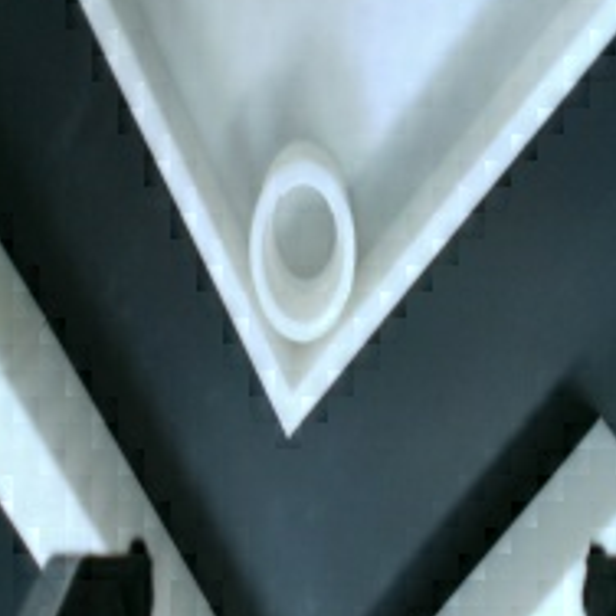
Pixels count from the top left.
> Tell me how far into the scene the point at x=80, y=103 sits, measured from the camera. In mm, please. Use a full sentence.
The point at x=80, y=103 is at a depth of 178 millimeters.
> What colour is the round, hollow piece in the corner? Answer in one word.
White
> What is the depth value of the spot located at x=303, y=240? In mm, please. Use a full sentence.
The spot located at x=303, y=240 has a depth from the camera of 185 millimeters.
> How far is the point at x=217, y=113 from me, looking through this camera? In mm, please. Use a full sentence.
The camera sees the point at x=217, y=113 at a depth of 177 millimeters.
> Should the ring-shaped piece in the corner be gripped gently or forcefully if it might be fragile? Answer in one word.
Gently
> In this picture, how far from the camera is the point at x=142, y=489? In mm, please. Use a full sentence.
The distance from the camera to the point at x=142, y=489 is 198 millimeters.
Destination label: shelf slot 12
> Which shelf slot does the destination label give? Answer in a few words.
Shelf slot 12
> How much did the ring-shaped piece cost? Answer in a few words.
Can't tell from the photo
